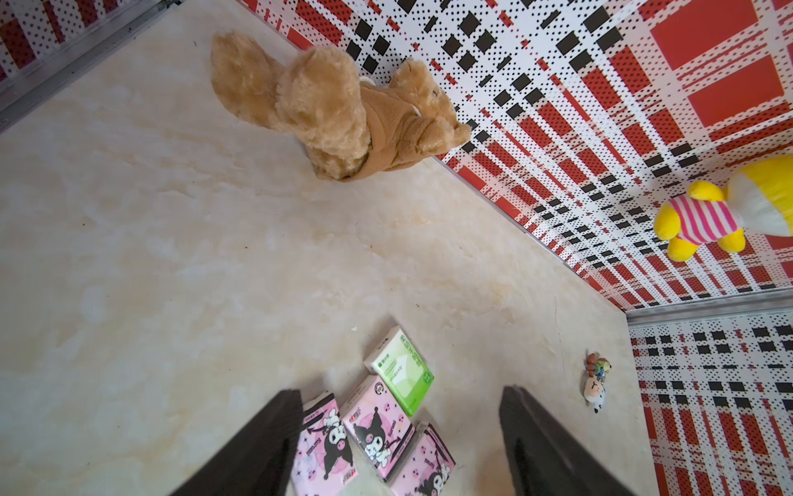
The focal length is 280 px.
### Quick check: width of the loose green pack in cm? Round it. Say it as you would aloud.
five centimetres

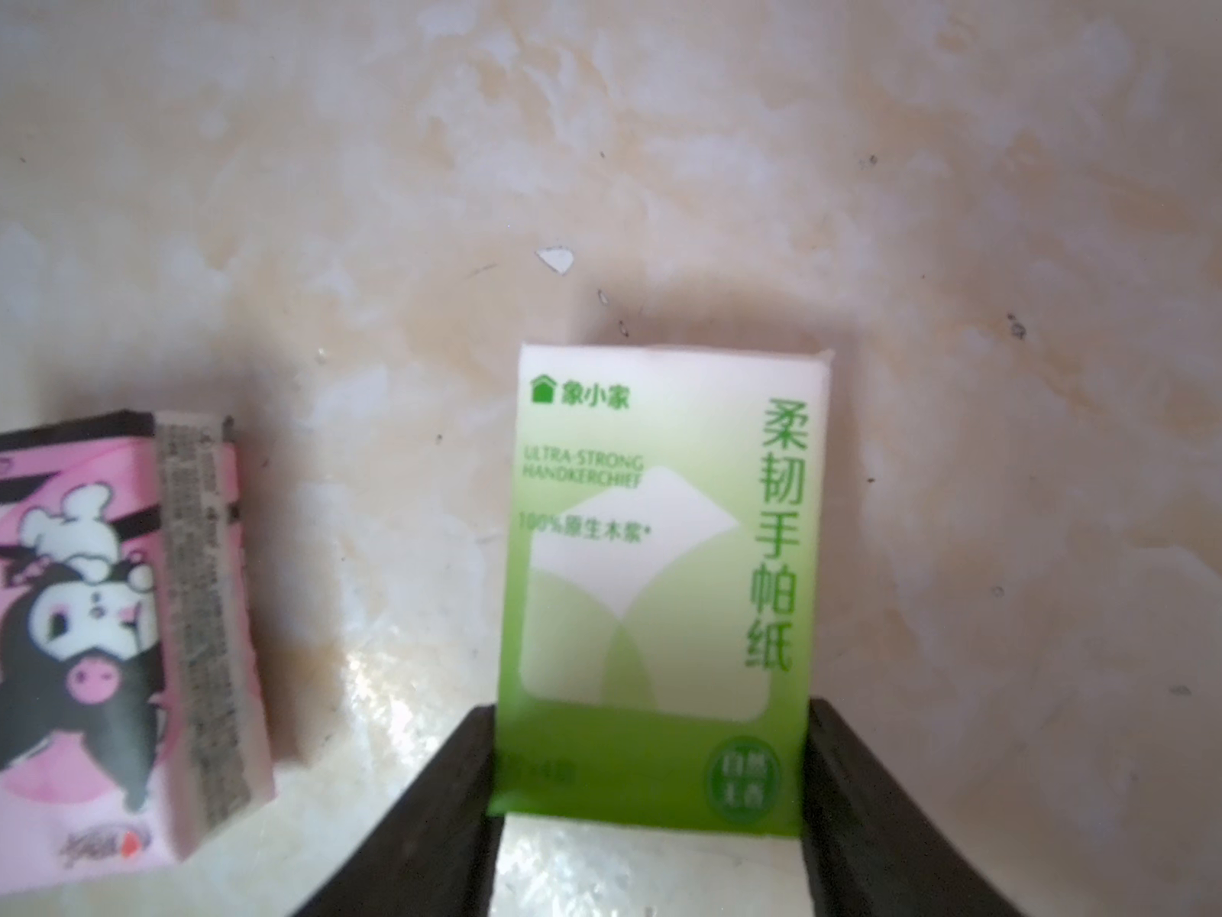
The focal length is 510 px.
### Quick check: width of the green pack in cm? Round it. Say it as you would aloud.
five centimetres

